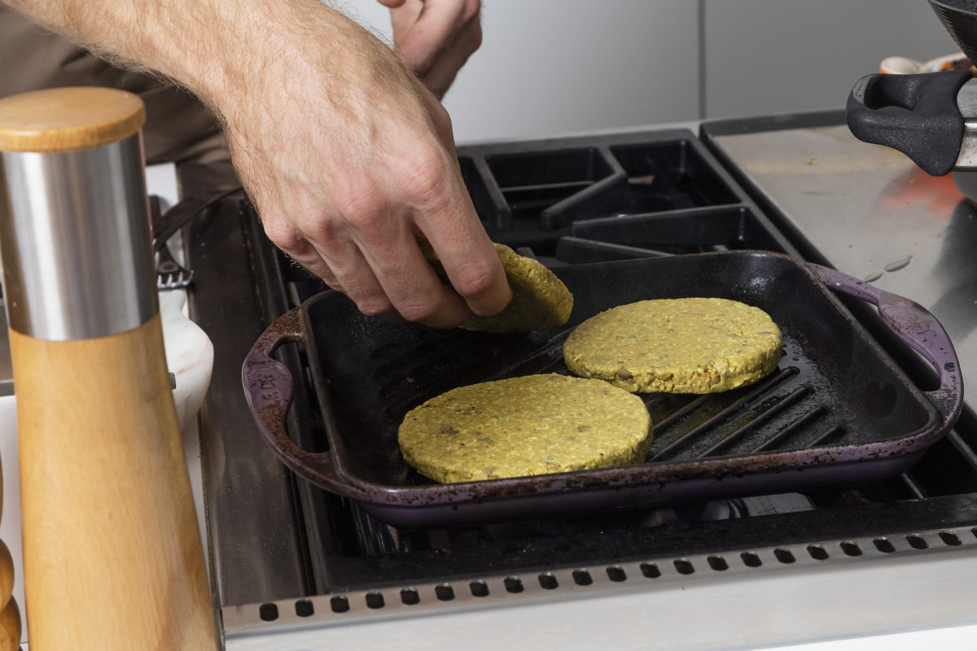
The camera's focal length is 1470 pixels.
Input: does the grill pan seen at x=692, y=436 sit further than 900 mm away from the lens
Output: No.
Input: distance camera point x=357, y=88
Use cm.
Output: ~60.0 cm.
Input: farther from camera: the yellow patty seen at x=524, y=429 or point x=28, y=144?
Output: The yellow patty seen at x=524, y=429.
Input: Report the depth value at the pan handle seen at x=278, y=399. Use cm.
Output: ~60.1 cm.
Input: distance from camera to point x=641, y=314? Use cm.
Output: ~72.0 cm.
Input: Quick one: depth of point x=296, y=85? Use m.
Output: ~0.605 m.
